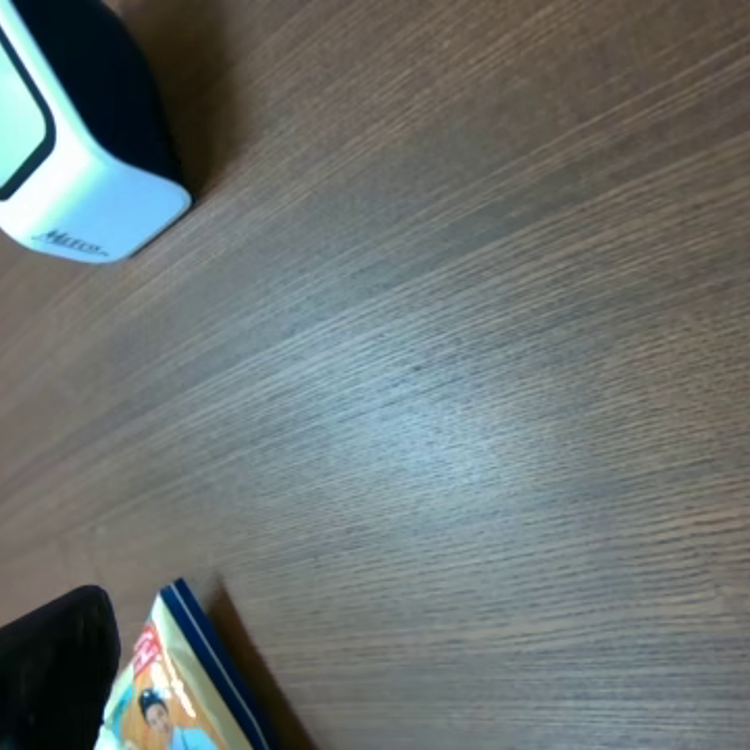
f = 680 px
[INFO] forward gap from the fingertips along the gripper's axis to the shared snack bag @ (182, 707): 6.3 in
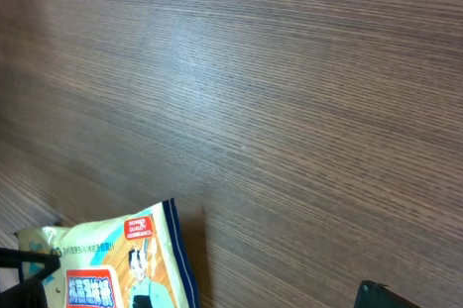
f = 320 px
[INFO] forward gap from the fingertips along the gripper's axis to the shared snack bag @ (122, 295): 6.1 in
